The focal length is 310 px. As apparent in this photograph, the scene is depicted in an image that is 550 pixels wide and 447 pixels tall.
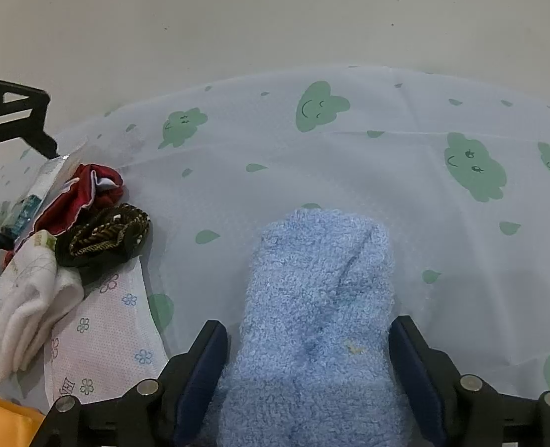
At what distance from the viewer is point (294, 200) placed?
0.175 m

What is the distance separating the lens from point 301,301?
0.104 metres

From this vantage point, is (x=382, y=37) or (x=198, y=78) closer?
(x=382, y=37)

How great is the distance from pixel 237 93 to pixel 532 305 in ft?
0.962

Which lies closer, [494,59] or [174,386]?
[174,386]

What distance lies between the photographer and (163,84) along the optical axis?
1.043 ft

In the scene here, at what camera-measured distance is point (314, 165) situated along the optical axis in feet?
0.632

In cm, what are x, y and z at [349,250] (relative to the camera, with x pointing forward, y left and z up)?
(11.7, -2.9, -1.0)

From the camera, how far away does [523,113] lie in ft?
0.675

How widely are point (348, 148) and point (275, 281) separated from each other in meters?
0.124

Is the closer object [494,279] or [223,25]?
[494,279]

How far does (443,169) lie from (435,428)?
0.520ft

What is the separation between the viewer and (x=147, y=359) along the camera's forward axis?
117 millimetres

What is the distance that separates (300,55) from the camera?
0.279m

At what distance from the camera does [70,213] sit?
0.175 metres

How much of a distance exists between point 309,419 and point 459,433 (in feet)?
0.145

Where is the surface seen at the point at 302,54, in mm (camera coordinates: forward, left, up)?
(277, -24, 173)

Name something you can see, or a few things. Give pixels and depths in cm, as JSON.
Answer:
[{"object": "rolled blue towel", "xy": [314, 356], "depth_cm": 9.3}, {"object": "dark patterned cloth", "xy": [110, 232], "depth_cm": 15.5}, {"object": "red cloth", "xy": [80, 197], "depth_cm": 18.0}, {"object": "flowered packet", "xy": [105, 341], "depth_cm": 12.1}, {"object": "tablecloth", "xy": [459, 257], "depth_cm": 12.9}]
